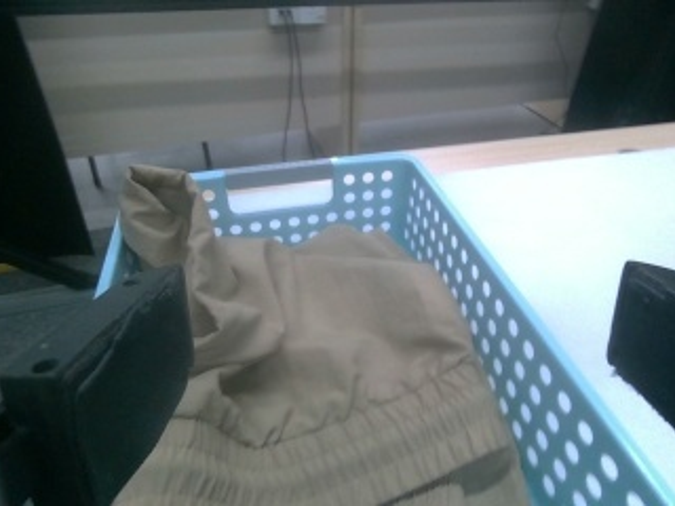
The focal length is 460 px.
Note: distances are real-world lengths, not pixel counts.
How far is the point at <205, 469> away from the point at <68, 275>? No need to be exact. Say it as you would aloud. one hundred twenty-four centimetres
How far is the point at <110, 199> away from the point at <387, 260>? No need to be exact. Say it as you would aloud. one hundred sixty-one centimetres
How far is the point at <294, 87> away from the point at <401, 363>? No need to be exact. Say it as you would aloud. one hundred thirty-five centimetres
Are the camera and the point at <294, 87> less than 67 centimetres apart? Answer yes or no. no
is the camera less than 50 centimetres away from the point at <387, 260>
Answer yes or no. yes
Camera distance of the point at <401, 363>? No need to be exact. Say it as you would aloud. twenty-seven centimetres
